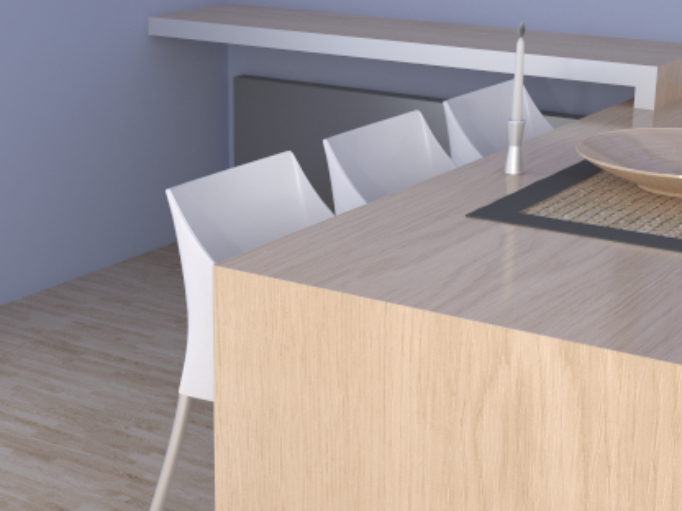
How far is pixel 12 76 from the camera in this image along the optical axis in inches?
177

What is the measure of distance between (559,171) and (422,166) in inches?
17.6

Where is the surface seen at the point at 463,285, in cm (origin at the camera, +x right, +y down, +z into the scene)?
(21, 5, 256)

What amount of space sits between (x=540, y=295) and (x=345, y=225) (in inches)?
21.5

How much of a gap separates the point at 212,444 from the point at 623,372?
1.59m

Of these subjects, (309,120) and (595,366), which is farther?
(309,120)

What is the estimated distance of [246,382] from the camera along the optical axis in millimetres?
2677

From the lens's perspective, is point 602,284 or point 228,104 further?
point 228,104

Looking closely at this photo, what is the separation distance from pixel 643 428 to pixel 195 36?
3.00 m

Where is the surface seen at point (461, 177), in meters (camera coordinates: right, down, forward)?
(0.27, -0.18, 3.33)

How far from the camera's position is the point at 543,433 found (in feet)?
7.74

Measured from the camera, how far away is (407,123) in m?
3.69

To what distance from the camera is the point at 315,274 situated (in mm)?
2610

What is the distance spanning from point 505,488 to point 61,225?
2.71 metres

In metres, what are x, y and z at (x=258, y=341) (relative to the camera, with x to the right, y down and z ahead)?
(-0.15, 0.16, 2.64)

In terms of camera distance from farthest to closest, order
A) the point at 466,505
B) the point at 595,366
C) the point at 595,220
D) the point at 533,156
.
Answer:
the point at 533,156, the point at 595,220, the point at 466,505, the point at 595,366

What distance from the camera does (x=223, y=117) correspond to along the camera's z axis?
5.48 meters

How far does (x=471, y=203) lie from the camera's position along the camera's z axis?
3103 millimetres

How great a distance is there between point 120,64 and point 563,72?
1.56 m

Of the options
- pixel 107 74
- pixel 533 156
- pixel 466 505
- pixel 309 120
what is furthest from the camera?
pixel 309 120

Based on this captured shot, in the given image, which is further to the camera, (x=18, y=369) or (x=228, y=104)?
(x=228, y=104)

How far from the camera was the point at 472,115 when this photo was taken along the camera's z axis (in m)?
4.06

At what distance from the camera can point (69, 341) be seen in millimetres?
4318
